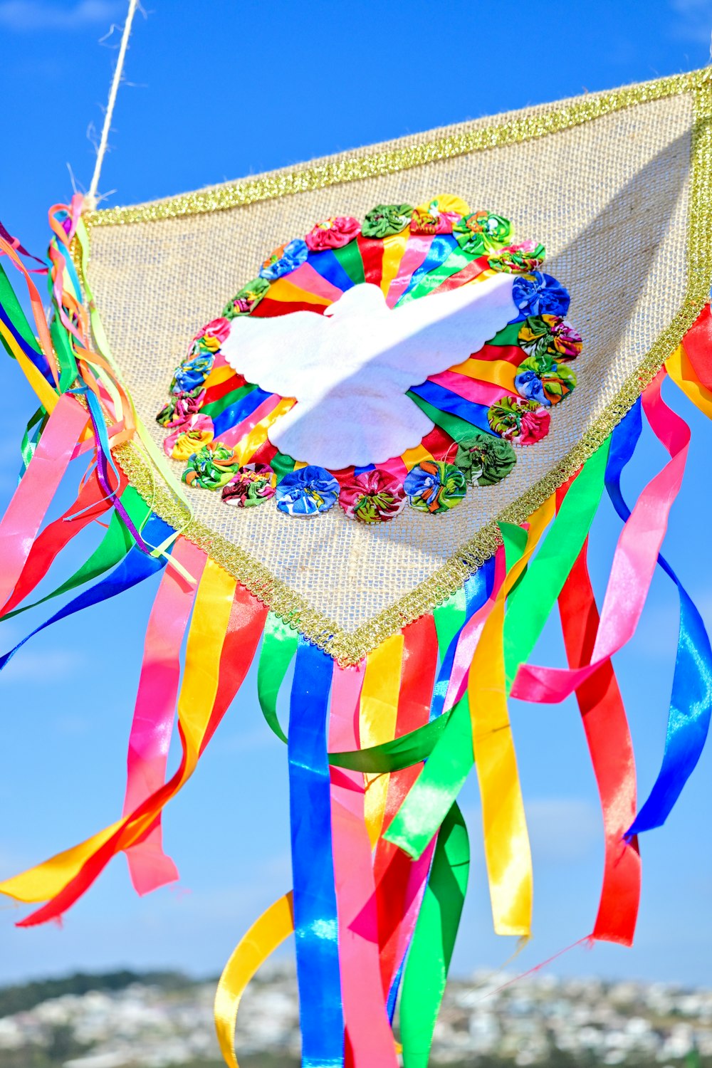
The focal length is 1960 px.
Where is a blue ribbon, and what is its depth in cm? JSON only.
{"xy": [472, 606], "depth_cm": 132.0}
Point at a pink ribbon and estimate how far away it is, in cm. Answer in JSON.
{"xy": [158, 713], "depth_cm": 129.1}
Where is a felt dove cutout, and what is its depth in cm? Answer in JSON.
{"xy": [363, 367], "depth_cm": 145.4}
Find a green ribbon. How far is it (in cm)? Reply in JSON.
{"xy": [515, 653], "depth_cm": 121.0}
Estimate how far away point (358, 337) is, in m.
1.468
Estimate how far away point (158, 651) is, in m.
1.323
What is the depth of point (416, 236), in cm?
151.1
